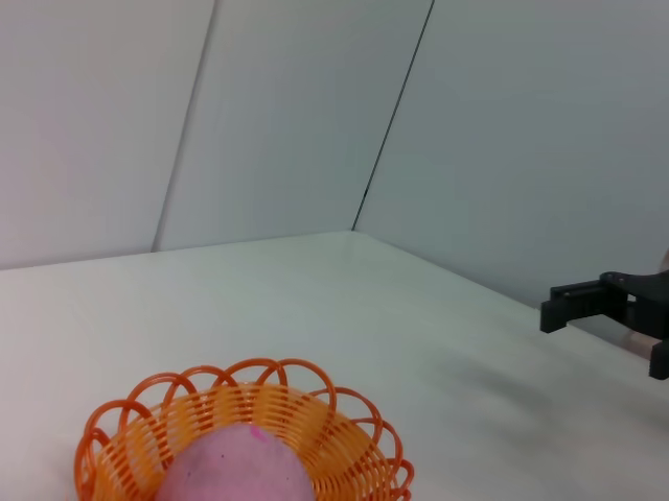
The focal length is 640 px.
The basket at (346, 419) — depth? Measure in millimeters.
It's 354 millimeters away.
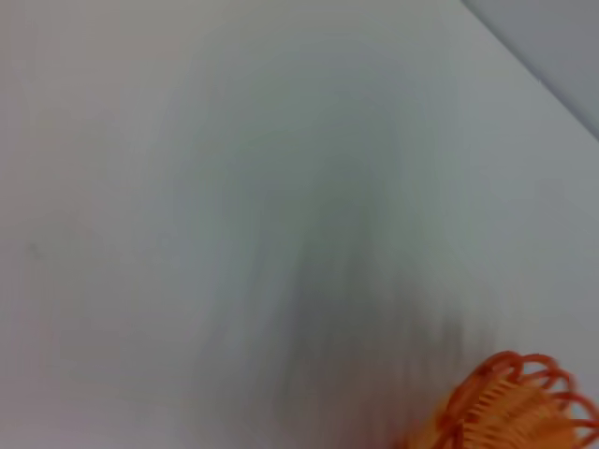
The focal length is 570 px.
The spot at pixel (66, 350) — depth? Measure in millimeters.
It's 165 millimeters away.
